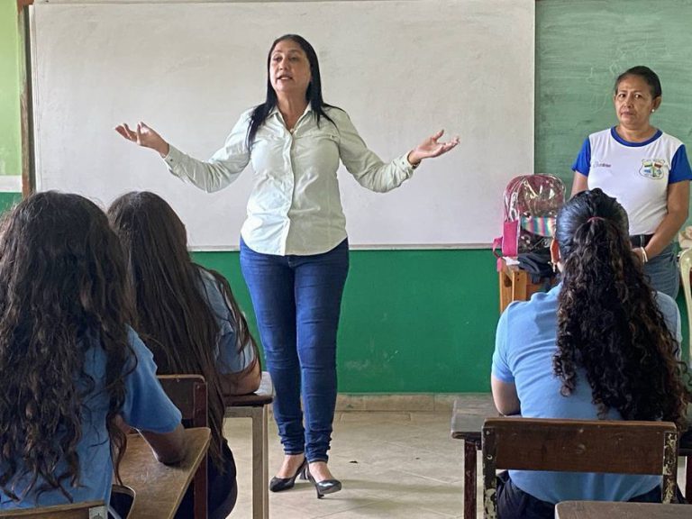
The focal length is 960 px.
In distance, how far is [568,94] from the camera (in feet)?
15.0

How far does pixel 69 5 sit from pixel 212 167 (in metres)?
1.65

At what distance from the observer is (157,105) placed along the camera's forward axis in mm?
4719

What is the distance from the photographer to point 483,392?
15.8 ft

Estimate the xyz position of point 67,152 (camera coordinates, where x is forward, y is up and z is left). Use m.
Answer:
(4.76, 0.53, 1.38)

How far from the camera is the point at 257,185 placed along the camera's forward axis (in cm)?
354

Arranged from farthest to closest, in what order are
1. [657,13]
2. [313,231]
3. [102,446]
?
1. [657,13]
2. [313,231]
3. [102,446]

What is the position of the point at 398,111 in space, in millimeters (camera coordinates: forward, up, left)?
(4648, 718, -255)

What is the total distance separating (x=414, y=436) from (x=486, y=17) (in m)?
2.00

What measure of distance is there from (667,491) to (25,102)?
13.0 ft

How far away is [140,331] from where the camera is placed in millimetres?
2160

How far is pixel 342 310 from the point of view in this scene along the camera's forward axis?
4801 mm

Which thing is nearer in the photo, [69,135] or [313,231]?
[313,231]

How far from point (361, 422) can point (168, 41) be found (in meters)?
2.07

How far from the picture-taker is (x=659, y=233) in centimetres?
381

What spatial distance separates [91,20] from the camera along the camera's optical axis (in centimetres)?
468

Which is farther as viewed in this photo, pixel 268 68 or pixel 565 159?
pixel 565 159

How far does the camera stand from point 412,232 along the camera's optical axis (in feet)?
15.5

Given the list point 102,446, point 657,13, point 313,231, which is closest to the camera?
point 102,446

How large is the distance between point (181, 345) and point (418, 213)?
2.64 metres

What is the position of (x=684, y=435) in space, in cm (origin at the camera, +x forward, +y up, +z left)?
(194, -36, -68)

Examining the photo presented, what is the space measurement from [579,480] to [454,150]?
2.96 metres
